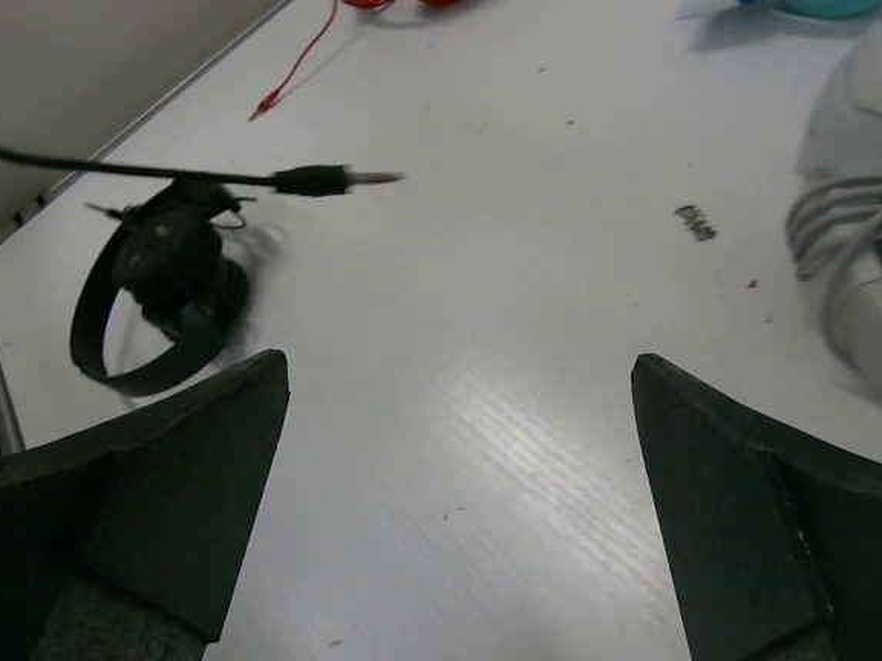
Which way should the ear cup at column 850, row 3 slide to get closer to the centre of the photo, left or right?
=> Left
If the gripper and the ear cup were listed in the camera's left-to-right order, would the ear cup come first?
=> No
